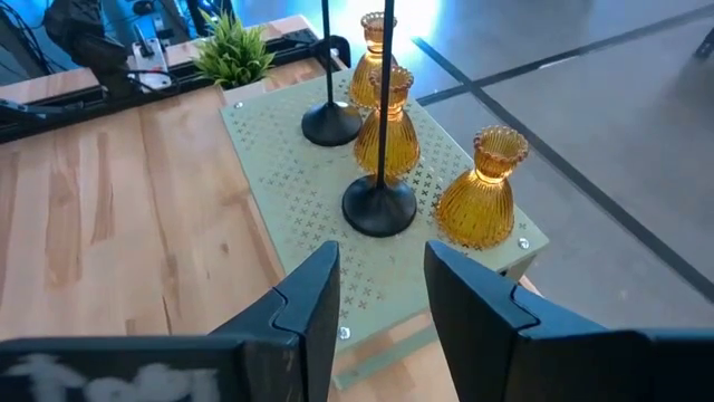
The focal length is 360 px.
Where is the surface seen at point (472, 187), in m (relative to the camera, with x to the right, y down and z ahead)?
(0.095, -0.009, 0.297)

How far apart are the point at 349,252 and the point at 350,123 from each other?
15.6cm

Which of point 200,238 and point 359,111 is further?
point 200,238

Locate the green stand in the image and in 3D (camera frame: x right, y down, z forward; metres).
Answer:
(291,194), at (-0.062, -0.004, 0.352)

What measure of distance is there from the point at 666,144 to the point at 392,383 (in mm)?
2088

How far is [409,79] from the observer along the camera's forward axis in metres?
0.314

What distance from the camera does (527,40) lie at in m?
2.366

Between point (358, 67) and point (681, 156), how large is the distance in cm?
201.6

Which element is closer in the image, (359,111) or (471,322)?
(471,322)

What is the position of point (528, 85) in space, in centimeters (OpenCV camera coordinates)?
(98.7, -64.7, 207.2)

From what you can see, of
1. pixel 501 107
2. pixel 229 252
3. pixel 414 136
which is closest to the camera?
pixel 414 136

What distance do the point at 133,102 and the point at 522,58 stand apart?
2.246 metres

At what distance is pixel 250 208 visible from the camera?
1.688ft

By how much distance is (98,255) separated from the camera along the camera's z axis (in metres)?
0.470

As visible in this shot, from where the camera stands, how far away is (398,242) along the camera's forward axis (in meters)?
0.318

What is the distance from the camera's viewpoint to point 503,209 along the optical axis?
0.299 meters

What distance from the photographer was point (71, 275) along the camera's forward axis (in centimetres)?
45.3

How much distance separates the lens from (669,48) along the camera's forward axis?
2.266 metres
